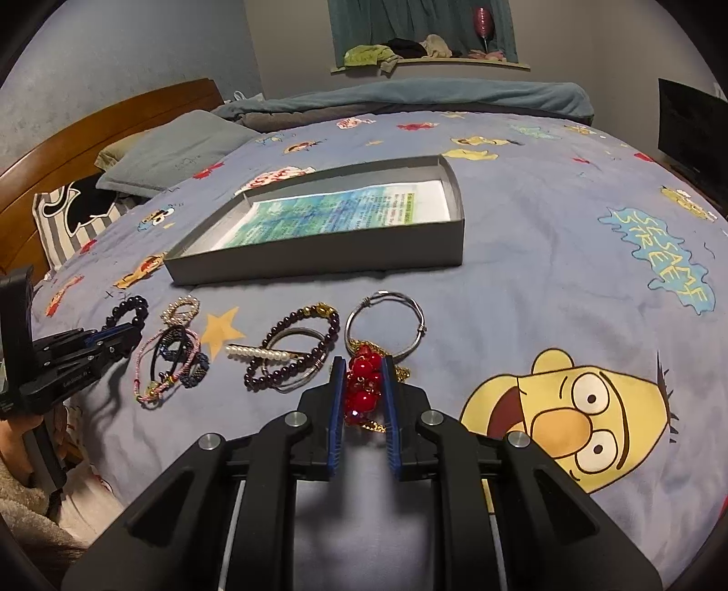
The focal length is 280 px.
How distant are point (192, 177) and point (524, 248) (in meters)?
0.861

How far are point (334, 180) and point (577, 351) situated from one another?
33.4cm

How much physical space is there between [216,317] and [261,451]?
0.180 m

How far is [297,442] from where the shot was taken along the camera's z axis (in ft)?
0.225

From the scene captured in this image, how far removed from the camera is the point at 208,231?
1.043 ft

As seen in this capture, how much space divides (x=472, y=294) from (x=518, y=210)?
0.475 ft

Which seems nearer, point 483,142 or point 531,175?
point 531,175

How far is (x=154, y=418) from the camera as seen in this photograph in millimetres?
152

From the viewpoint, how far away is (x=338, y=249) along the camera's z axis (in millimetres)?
196

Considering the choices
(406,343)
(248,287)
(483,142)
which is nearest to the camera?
(406,343)

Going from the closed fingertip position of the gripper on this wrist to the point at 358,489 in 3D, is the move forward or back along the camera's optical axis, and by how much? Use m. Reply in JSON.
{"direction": "back", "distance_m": 0.022}

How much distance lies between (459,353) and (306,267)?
0.425ft

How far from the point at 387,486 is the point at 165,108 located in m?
1.791

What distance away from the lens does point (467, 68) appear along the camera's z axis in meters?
1.516

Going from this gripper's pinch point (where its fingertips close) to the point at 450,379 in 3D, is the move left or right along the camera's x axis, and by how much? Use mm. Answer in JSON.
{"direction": "right", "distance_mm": 43}

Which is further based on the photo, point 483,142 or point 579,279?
point 483,142

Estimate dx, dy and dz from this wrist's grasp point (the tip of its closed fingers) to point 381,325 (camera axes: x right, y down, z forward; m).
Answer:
(0.011, -0.020, 0.036)

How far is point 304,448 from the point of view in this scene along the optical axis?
2.60 inches

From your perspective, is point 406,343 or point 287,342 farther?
point 287,342

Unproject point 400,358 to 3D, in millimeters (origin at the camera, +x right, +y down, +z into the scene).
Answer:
(21, 33, 146)

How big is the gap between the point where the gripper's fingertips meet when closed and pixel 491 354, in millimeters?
67

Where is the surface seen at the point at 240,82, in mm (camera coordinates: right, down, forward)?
(-957, -1705, 1570)

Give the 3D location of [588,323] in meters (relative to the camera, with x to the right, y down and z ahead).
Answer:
(0.135, 0.015, 0.125)

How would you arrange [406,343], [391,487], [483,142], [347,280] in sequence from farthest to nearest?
[483,142] > [347,280] > [406,343] > [391,487]

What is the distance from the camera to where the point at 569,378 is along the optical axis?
110mm

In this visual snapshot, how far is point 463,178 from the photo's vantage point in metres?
0.323

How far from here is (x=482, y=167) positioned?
0.347 m
